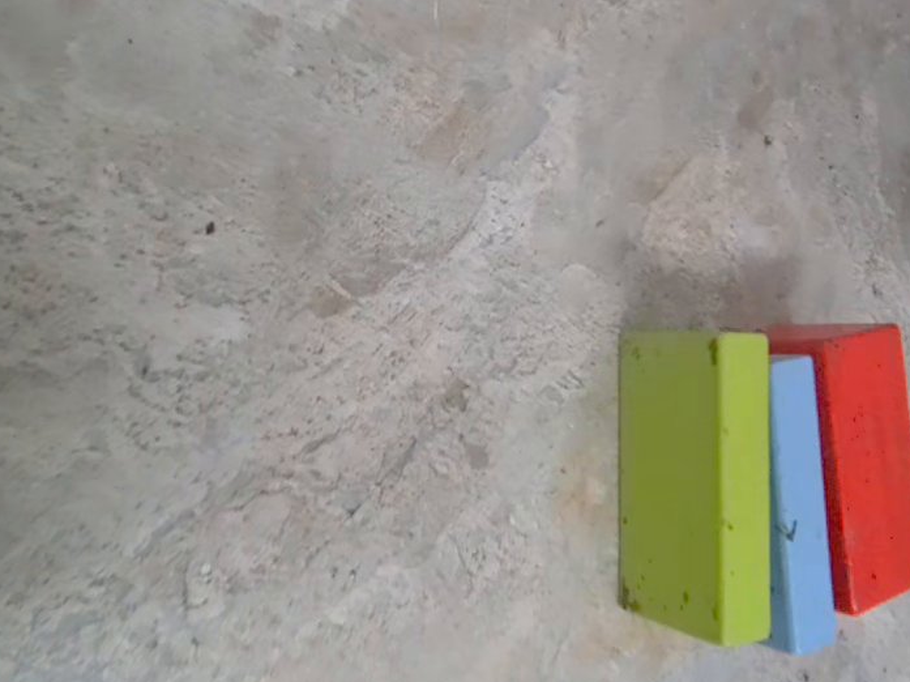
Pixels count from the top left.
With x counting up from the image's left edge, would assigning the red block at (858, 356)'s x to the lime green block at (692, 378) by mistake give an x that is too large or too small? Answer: too large
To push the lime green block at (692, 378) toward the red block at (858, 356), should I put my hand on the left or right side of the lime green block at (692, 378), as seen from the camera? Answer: left
